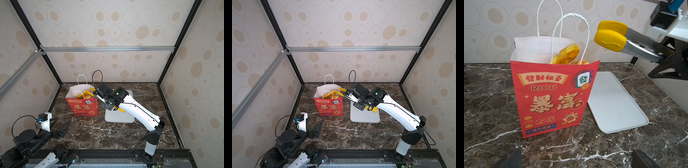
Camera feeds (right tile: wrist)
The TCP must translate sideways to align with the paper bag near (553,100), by 65mm left.
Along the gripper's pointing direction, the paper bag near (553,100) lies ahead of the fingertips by 220mm.
